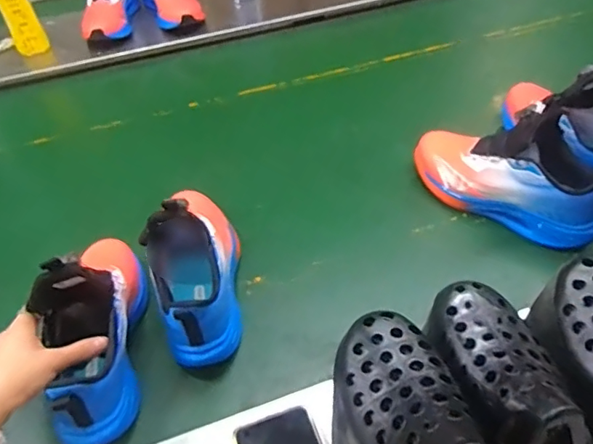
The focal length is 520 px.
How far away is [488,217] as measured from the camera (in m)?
0.713

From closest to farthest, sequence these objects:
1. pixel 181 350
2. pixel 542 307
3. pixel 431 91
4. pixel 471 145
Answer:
pixel 542 307
pixel 181 350
pixel 471 145
pixel 431 91

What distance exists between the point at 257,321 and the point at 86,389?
8.29 inches

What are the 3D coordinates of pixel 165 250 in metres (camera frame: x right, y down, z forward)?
(-0.155, 0.034, 0.613)

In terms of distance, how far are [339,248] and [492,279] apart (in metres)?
0.206

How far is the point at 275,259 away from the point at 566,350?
0.378m

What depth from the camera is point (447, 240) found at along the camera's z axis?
699mm

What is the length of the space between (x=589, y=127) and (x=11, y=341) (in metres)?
0.823

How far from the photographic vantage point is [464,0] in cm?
118.8

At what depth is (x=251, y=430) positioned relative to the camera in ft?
1.581

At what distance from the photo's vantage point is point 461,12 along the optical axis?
46.41 inches

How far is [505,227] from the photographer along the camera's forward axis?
70.7 cm

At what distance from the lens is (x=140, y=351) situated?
0.603 metres

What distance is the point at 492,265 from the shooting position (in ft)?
2.210

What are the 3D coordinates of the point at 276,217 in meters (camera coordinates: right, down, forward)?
(-0.030, -0.007, 0.791)

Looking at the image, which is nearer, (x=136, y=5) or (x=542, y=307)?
(x=542, y=307)

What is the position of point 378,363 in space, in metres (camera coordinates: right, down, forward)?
(0.061, 0.104, 0.379)

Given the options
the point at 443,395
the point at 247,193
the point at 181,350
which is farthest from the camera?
the point at 247,193

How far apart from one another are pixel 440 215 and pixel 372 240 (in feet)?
0.346

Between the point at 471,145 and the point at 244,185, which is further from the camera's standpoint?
the point at 244,185

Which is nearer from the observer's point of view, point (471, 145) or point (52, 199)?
point (471, 145)

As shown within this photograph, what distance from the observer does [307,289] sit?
0.659 metres

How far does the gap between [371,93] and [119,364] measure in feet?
2.495
